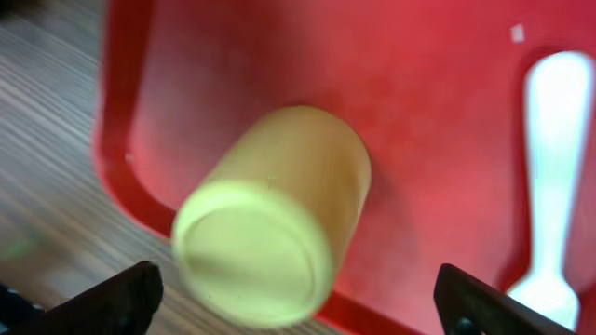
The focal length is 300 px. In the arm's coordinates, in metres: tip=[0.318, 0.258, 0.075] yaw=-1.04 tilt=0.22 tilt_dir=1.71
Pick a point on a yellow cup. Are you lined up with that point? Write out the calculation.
Yellow cup: at (265, 222)
Where the gripper would land: (294, 277)
Offset right in the picture ~ -0.009 m
Offset up in the picture ~ 0.018 m
Picture right, in the arm's axes = (cos(yaw), sin(yaw)) = (cos(-1.04), sin(-1.04)) = (0.506, -0.862)
Picture up, in the arm's axes = (-sin(yaw), cos(yaw)) = (0.862, 0.506)
Move = offset right * picture right + offset up * picture up = -0.009 * (0.506, -0.862) + 0.018 * (0.862, 0.506) = (0.011, 0.017) m
New position = tip + move = (0.318, 0.258) + (0.011, 0.017) = (0.329, 0.275) m
Length of the move = sqrt(0.011**2 + 0.017**2) = 0.02025 m
Lined up (within 0.02 m)? 0.02025 >= 0.02, so no
